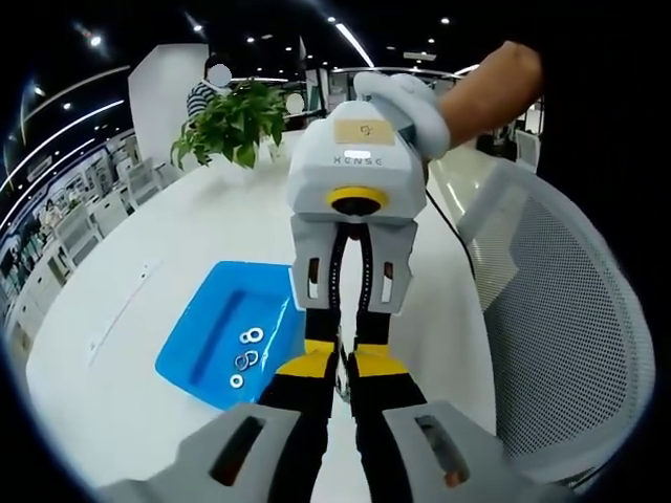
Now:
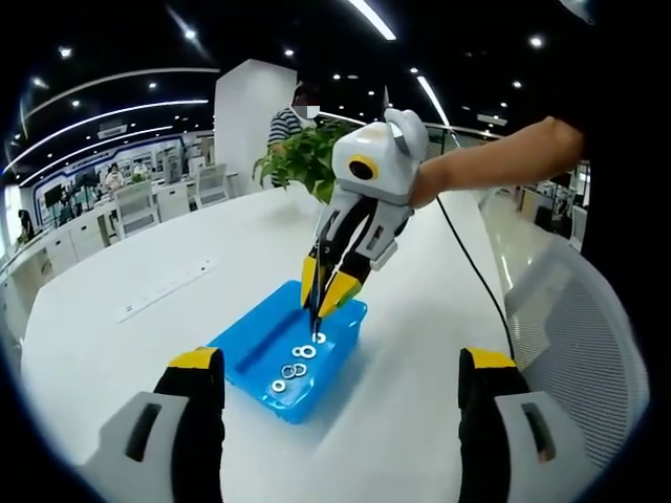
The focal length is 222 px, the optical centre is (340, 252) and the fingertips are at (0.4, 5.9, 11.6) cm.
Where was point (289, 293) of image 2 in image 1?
[224, 276]
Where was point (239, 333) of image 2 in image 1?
[182, 336]
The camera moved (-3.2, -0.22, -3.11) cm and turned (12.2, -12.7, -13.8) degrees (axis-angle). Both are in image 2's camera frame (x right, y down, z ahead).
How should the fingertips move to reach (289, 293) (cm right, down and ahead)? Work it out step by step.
Match in image 1: (224, 276)
Lens distortion: too large to triangulate
Estimated depth ≈ 30.9 cm
Right of the camera ≈ -7.2 cm
Down from the camera ≈ 6.0 cm
Offset = (right, down, depth) - fingertips = (-7.2, 6.0, 30.9) - (0.4, 5.9, 11.6) = (-7.6, 0.1, 19.3) cm
Would closing now pinch that exact spot? no
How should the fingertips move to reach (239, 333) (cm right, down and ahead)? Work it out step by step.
Match in image 1: (182, 336)
Lens distortion: too large to triangulate
Estimated depth ≈ 23.0 cm
Right of the camera ≈ -11.9 cm
Down from the camera ≈ 9.6 cm
Offset = (right, down, depth) - fingertips = (-11.9, 9.6, 23.0) - (0.4, 5.9, 11.6) = (-12.3, 3.7, 11.4) cm
Would closing now pinch that exact spot? no
